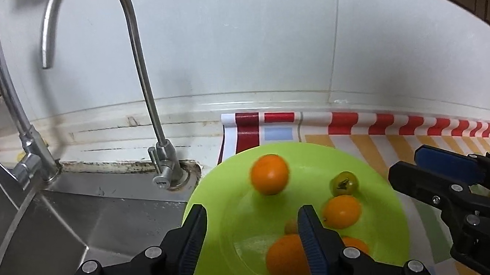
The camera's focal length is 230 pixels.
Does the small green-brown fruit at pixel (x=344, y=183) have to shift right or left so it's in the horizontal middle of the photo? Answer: left
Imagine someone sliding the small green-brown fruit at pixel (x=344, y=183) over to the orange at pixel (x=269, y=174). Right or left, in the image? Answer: left
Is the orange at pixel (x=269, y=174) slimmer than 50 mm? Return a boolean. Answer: true
